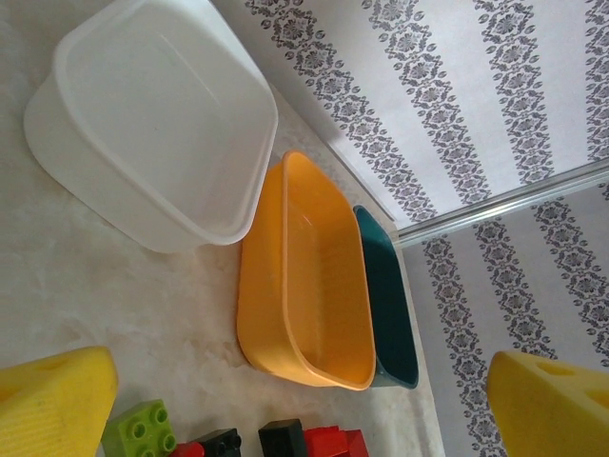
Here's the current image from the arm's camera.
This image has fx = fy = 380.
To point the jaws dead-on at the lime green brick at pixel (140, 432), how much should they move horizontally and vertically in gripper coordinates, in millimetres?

The in-plane displacement from the gripper axis to the lime green brick at pixel (140, 432) amounts to 91 mm to the left and 123 mm down.

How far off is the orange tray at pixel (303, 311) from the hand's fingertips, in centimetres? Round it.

Roughly 34 cm.

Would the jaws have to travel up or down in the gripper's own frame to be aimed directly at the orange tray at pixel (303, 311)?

To aim directly at the orange tray at pixel (303, 311), the end effector must shift, in its own frame, down.

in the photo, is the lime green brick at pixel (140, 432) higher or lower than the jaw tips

In the photo, the lime green brick at pixel (140, 432) appears lower than the jaw tips.

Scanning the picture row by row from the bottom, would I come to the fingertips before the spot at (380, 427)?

No.

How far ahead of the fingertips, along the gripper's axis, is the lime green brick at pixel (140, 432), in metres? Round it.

Close to 0.07 m.

